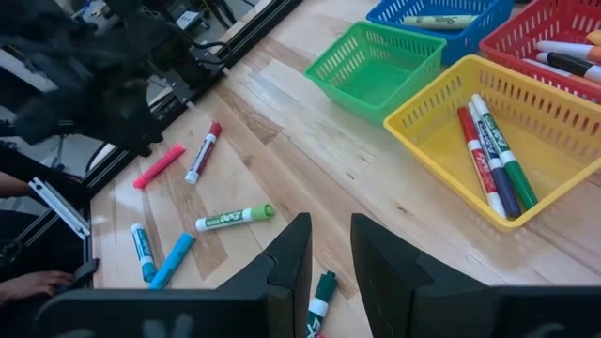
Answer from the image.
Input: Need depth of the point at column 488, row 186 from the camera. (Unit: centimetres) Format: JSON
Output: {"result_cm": 27.1}
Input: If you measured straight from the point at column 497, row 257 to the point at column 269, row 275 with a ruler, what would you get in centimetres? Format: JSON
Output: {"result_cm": 25.6}
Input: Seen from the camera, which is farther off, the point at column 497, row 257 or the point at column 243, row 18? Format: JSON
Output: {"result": "point at column 243, row 18"}
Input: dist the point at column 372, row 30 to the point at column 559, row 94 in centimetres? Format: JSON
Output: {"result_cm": 24.3}
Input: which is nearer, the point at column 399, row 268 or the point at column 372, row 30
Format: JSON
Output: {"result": "point at column 399, row 268"}
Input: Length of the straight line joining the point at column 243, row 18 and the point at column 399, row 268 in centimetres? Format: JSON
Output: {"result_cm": 81.4}
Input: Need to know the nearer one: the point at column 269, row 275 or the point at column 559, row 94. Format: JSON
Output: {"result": "point at column 269, row 275"}
